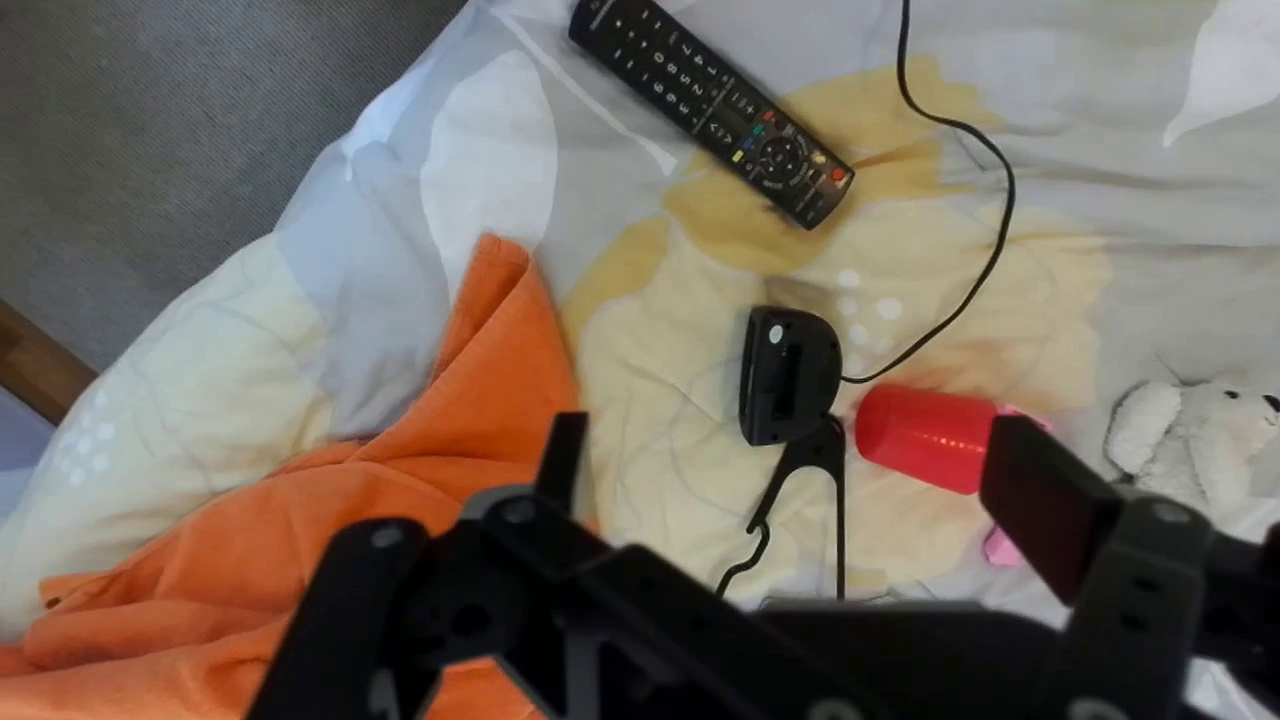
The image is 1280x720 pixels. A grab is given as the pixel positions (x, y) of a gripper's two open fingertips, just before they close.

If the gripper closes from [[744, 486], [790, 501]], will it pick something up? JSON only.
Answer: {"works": true}

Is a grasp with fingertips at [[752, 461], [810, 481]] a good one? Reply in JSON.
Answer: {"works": false, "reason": "off_balance"}

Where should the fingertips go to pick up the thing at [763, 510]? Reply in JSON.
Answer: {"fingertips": [[737, 509], [786, 527]]}

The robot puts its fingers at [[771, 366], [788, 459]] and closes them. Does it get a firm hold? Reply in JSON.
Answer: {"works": false, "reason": "finger_hits_object"}

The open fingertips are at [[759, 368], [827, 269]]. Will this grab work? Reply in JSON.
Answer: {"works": false, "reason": "finger_hits_object"}

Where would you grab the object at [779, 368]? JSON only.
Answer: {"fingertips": [[728, 366], [846, 372]]}

